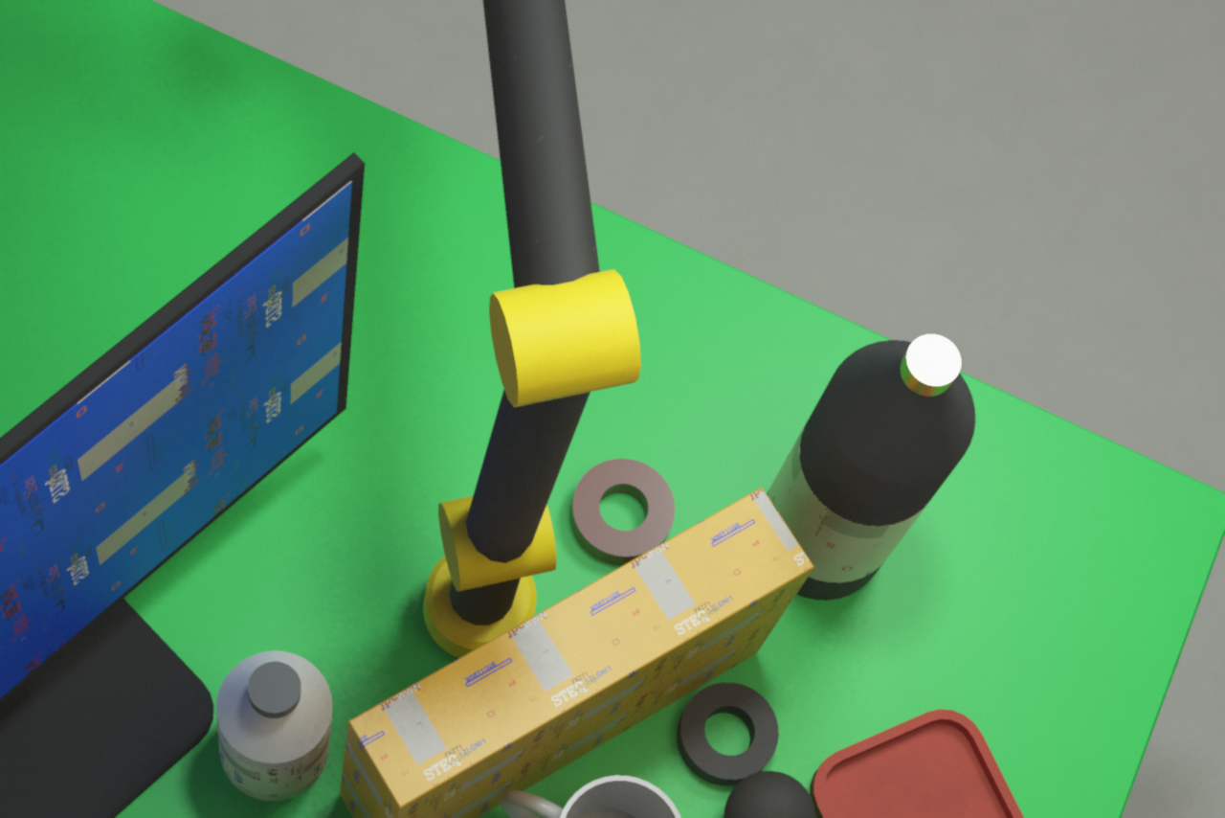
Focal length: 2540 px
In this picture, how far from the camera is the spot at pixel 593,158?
About 2.52 meters.
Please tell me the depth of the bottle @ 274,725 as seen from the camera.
About 1.45 meters from the camera.
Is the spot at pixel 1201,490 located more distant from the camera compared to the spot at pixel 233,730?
Yes
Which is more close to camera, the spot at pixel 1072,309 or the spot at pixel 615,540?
The spot at pixel 615,540, by the look of it.
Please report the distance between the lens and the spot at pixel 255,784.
1.53 meters, roughly.
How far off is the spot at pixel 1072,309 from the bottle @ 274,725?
Roughly 1.29 meters.
